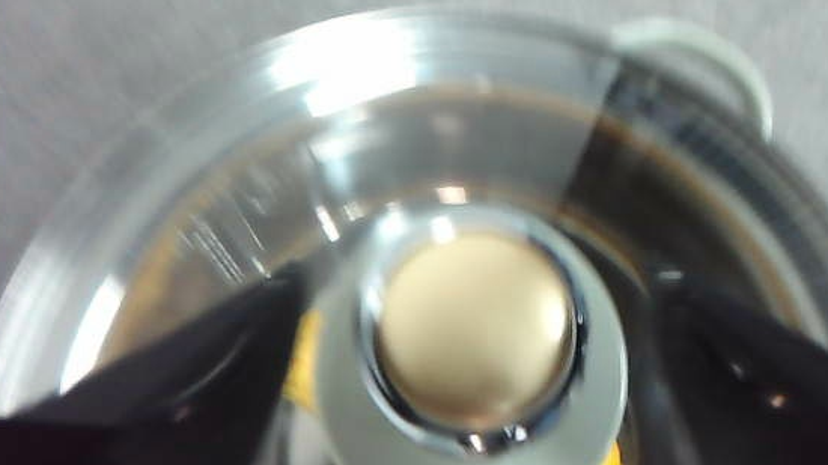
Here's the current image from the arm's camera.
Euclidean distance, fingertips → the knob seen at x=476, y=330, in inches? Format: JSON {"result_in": 0.4}
